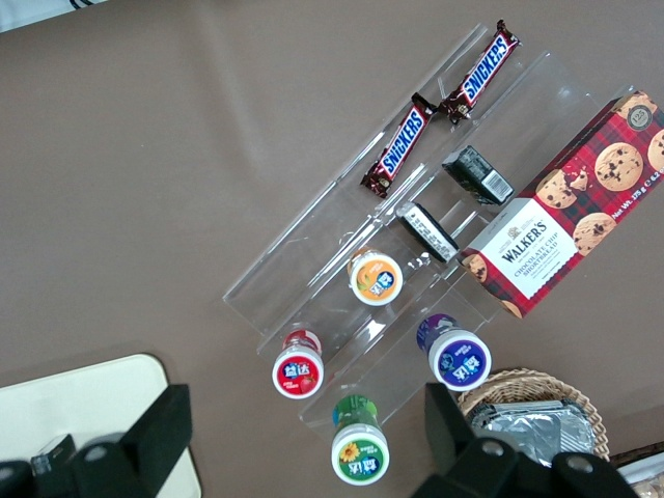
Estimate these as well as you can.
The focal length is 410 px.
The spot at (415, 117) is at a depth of 19.5 inches.
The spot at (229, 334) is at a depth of 22.6 inches.
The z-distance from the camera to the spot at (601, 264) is 22.4 inches.
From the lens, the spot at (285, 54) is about 21.3 inches away.
